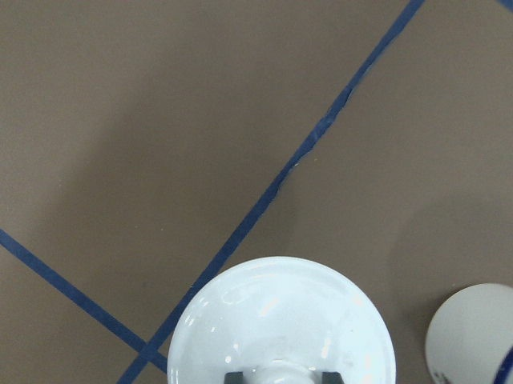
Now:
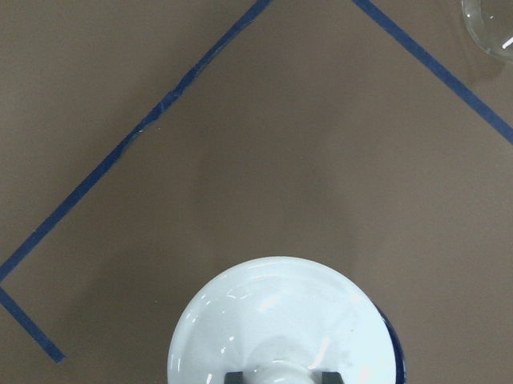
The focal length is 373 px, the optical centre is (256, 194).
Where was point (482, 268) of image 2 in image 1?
out of view
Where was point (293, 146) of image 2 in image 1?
[462, 163]
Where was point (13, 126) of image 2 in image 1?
[149, 175]
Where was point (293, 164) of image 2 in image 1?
[464, 181]
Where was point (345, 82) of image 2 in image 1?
[506, 89]
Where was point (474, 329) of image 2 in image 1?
out of view
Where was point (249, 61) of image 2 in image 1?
[403, 77]
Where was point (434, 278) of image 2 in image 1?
out of view
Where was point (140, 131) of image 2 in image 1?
[295, 165]
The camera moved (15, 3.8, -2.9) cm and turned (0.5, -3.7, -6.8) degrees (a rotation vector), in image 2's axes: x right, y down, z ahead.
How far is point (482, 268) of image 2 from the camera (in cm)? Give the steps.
In image 1: out of view, so can't triangulate
Depth ≈ 29.7 cm
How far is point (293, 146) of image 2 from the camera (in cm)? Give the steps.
In image 1: (462, 163)
Lens distortion: small
With the camera's turn undone = (462, 163) rotated by (-0.5, 3.7, 6.8) degrees = (497, 192)
Shift in x = 497 - 293 = 204 px
Pixels from centre = 497 - 256 = 241 px
Depth = (focal length × move right - pixels from centre × move ahead) / shift = (373 × 15 - 241 × (-2.9)) / 204 = (5595 - (-698.9)) / 204 = 6293.9 / 204 = 30.9 cm
